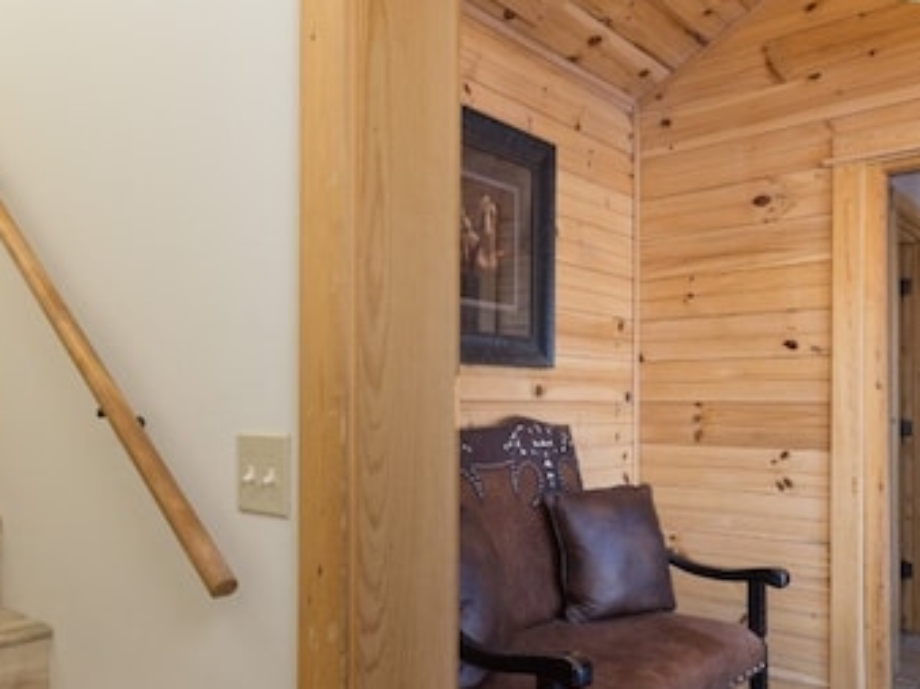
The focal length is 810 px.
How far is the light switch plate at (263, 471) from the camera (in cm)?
121.5
